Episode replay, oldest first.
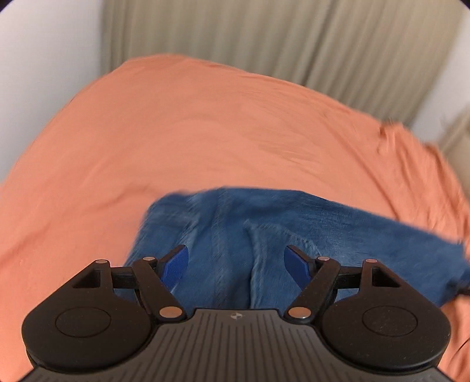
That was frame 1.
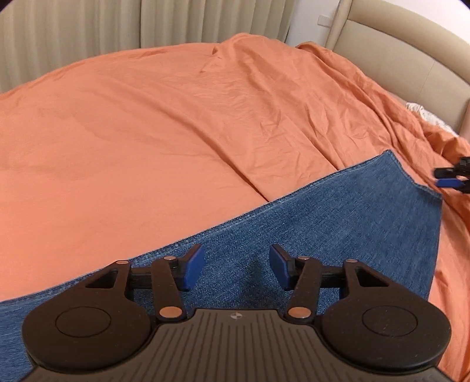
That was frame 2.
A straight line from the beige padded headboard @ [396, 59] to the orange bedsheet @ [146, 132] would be 127.2 cm long.
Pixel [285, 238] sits 20.0 cm from the camera.
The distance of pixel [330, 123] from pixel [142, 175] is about 34.8 cm.
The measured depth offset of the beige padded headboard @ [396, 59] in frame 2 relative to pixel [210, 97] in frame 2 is 38.6 cm.
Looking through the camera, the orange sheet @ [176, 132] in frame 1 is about 38.8 cm away.
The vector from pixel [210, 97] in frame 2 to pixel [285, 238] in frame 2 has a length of 29.2 cm.
